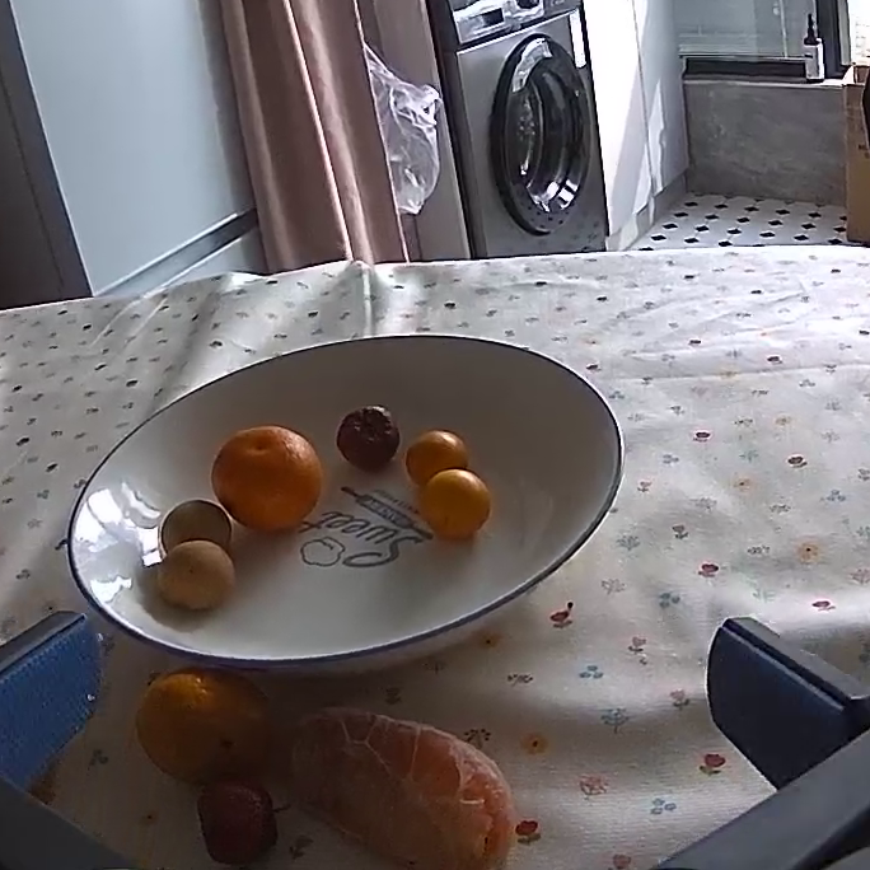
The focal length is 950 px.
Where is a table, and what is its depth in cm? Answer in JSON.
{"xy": [819, 434], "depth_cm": 37.7}
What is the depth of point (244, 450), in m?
0.367
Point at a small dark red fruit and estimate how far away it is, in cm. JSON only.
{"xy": [237, 818], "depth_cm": 24.1}
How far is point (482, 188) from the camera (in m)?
1.871
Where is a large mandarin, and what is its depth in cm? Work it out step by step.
Location: (266, 475)
Edges: (216, 453), (317, 503)
Size in pixels = sqrt((317 - 216)**2 + (503 - 453)**2) = 113 px
True size ~ 4.4 cm
Distance from the camera = focal length * true size / size in pixels = 950 * 4.4 / 113 = 37.0 cm
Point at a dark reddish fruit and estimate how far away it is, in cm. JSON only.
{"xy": [370, 436], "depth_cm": 39.7}
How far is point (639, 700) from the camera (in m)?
0.274
